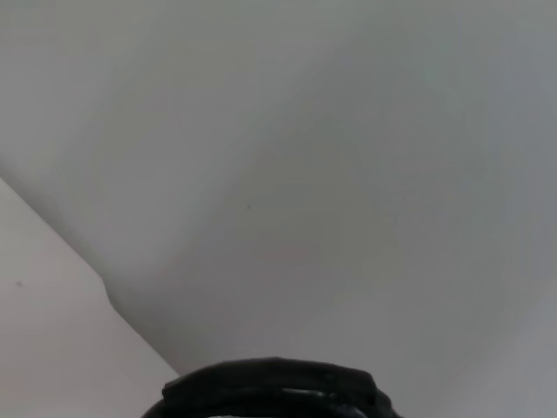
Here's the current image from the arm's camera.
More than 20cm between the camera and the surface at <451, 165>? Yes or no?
Yes
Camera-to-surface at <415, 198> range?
Approx. 45.0cm
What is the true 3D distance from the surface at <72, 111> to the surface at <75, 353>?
Approx. 28.8cm
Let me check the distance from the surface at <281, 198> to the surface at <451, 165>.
Approx. 15.4cm
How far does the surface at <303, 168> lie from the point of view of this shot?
Approx. 49.0cm
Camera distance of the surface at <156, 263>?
Approx. 54.2cm
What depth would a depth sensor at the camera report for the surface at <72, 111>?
Approx. 59.5cm
